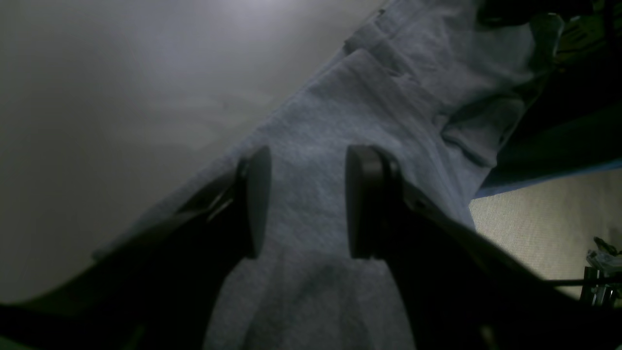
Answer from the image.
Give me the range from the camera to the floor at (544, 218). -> 126.0 cm
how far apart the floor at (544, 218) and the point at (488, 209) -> 35.3 cm
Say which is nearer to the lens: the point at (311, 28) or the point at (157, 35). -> the point at (157, 35)
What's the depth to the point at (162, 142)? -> 17.7 cm
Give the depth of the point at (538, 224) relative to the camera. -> 124.4 cm
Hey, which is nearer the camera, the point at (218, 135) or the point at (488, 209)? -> the point at (218, 135)
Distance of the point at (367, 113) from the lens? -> 21.1 cm
